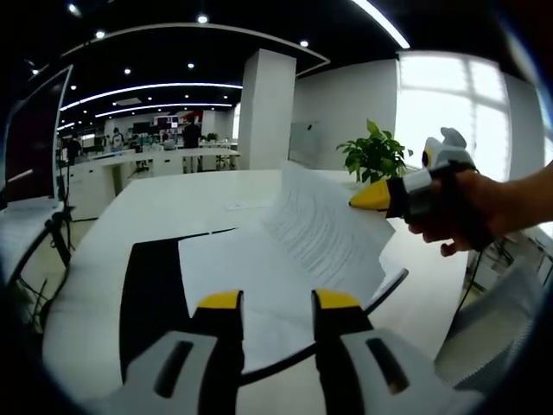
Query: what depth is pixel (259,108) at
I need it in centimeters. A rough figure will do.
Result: I'd estimate 257 cm.
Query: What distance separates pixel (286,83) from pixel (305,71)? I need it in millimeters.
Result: My estimate is 1116 mm.
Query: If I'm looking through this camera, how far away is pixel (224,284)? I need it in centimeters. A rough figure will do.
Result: Depth: 25 cm.
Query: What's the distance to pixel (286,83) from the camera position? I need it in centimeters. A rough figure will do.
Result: Estimated at 261 cm.
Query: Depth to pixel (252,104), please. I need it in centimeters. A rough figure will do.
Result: Roughly 252 cm from the viewpoint.
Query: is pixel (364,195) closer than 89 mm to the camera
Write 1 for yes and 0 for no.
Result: 0
